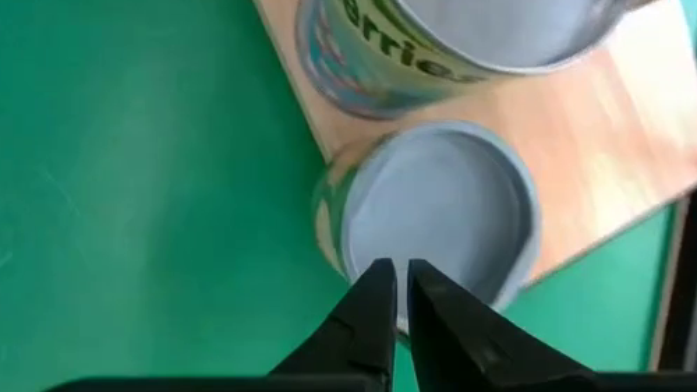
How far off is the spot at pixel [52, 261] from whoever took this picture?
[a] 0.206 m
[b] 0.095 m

[a]

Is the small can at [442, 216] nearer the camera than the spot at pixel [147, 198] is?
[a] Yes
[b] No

[a]

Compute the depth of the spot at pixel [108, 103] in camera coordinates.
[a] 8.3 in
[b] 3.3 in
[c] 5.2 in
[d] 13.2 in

[a]

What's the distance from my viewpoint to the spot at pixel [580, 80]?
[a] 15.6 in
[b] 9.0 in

[b]

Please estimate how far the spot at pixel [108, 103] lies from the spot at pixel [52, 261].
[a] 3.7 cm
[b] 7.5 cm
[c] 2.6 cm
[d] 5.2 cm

[b]

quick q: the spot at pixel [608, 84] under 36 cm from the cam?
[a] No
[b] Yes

[b]

